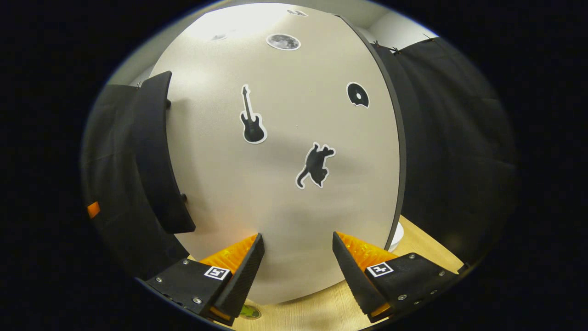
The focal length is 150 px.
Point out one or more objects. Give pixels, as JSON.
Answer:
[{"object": "cabinet door", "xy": [285, 138]}, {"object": "long black handle", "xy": [154, 156]}]

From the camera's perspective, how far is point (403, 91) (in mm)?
658

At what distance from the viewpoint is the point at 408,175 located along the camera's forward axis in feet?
2.571

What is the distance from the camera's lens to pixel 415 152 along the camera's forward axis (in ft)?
2.326

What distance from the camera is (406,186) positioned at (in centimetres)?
80.1

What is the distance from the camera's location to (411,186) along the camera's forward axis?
2.482 ft
